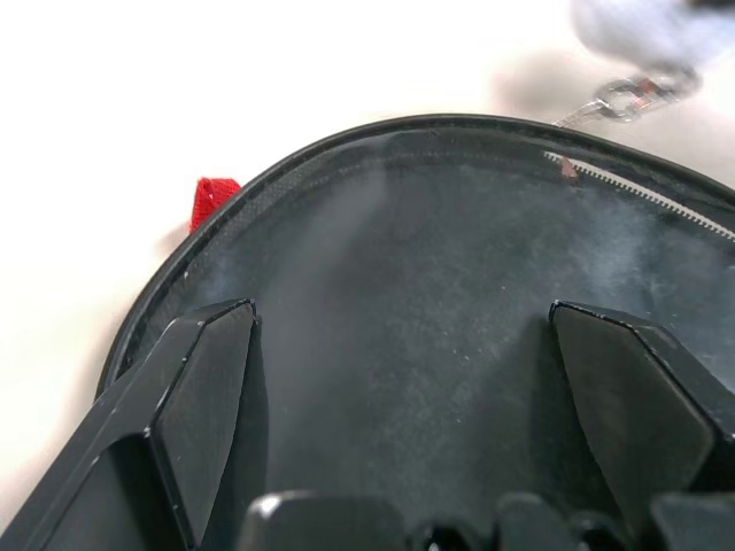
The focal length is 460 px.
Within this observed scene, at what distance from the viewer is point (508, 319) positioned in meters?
0.108

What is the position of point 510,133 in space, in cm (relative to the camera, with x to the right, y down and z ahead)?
(4.3, -4.4, 13.7)

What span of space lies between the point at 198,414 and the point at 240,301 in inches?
1.30

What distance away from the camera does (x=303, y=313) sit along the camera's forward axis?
0.106 meters

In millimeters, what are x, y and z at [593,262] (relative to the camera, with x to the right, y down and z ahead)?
(59, -4, 118)

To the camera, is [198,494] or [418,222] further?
[418,222]

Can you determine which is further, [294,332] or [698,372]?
[294,332]

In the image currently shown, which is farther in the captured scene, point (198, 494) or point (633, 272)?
point (633, 272)

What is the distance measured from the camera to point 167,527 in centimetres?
6.2

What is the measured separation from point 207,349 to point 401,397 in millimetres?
43

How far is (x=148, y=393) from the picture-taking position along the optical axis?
0.202 feet

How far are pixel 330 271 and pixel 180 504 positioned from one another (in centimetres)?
6.2

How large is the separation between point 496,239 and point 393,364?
4.5 centimetres

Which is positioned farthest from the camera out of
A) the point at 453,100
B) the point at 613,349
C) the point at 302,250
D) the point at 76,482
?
the point at 453,100

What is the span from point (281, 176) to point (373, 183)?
0.025 meters

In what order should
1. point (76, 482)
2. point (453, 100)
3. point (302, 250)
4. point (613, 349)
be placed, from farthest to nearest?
1. point (453, 100)
2. point (302, 250)
3. point (613, 349)
4. point (76, 482)

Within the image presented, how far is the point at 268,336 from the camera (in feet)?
0.336

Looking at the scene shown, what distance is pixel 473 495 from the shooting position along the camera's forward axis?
88 millimetres

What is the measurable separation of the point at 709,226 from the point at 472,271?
0.070 metres

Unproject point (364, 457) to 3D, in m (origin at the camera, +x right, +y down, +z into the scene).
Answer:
(-0.001, 0.036, 0.091)

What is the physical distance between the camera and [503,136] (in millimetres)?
137

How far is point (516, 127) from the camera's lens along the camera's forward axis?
137 mm

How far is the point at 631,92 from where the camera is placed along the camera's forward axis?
0.153 metres
